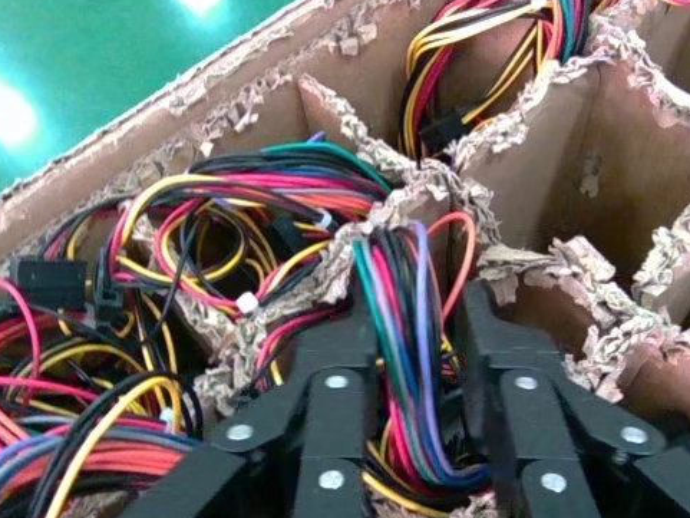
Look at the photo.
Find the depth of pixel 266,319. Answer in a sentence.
Relative to the camera, pixel 266,319 sits at a depth of 0.182 metres.

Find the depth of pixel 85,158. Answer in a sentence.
Relative to the camera, pixel 85,158 sits at a depth of 0.218 metres.

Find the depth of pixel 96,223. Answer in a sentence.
Relative to the camera, pixel 96,223 sits at a depth of 0.219 metres.

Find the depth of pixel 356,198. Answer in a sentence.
Relative to the camera, pixel 356,198 sits at a depth of 0.218 metres.

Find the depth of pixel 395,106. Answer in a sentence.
Relative to the camera, pixel 395,106 sits at a depth of 0.310 metres.

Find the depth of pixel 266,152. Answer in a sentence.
Relative to the camera, pixel 266,152 sits at a depth of 0.212 metres.

